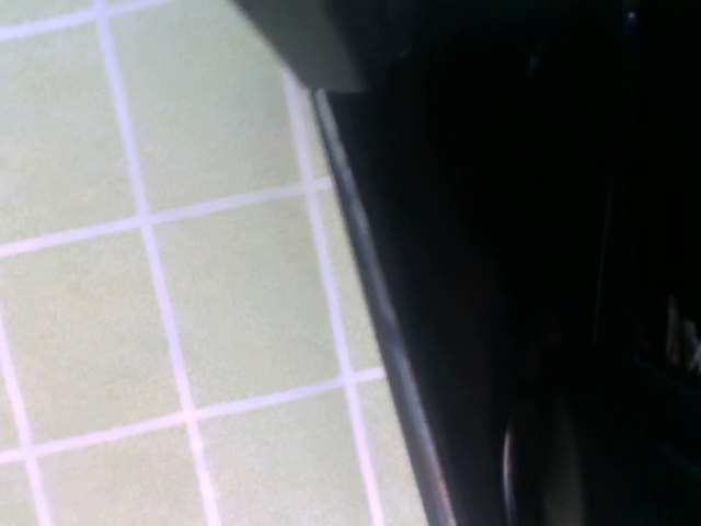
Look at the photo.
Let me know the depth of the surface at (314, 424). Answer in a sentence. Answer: The surface at (314, 424) is at a depth of 16.1 centimeters.
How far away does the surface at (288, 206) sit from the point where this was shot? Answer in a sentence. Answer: The photo places the surface at (288, 206) at a depth of 15.6 centimeters.
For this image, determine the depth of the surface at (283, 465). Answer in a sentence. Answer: In this image, the depth of the surface at (283, 465) is roughly 16.2 centimeters.
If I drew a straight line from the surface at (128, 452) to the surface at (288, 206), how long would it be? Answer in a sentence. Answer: A straight line from the surface at (128, 452) to the surface at (288, 206) would be 7.0 centimeters long.
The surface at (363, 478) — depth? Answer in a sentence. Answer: The z-distance from the camera to the surface at (363, 478) is 16.3 centimeters.
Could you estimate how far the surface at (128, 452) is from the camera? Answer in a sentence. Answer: The surface at (128, 452) sits 16.0 centimeters from the camera.
